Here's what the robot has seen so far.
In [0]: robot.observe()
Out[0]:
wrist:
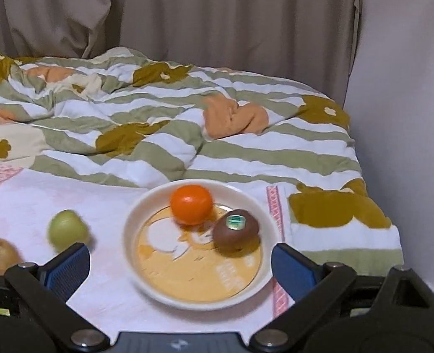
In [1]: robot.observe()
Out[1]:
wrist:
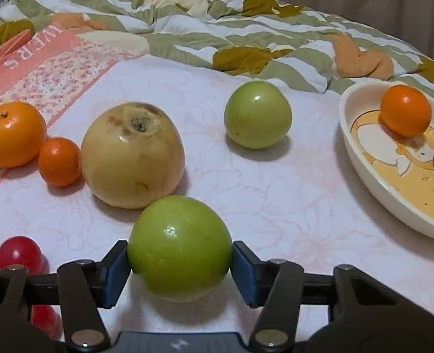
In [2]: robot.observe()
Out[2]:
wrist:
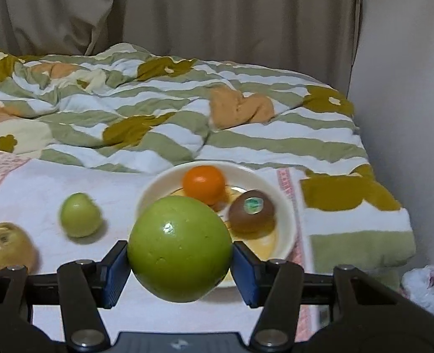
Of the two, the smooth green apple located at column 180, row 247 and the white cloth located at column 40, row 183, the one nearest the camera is the smooth green apple.
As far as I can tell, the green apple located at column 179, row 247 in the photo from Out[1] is 11.8 cm from the camera.
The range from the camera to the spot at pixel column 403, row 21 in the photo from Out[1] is 111.2 cm.
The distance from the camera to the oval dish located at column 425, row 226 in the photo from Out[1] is 18.5 cm.
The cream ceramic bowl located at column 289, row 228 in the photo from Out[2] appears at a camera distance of 37.3 cm.
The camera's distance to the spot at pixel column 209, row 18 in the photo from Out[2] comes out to 132.6 cm.
